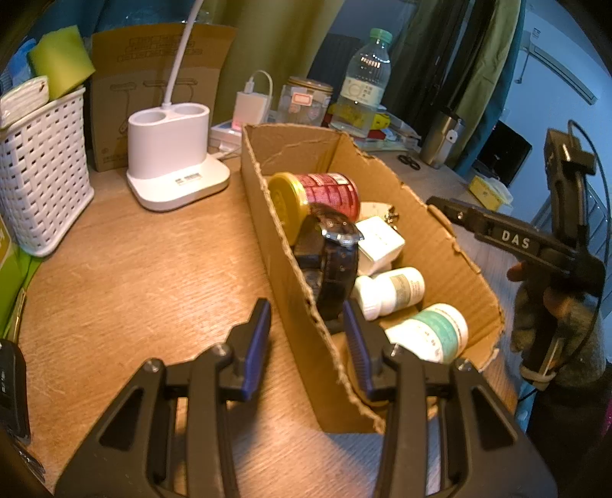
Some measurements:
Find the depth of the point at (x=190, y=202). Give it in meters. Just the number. 0.199
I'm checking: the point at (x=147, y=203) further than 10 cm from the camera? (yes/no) Yes.
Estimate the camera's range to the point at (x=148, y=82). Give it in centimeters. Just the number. 16.1
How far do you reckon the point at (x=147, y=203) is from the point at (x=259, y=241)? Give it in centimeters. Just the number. 11.1
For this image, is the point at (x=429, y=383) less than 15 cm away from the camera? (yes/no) Yes.
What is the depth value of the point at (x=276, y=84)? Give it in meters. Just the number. 0.365
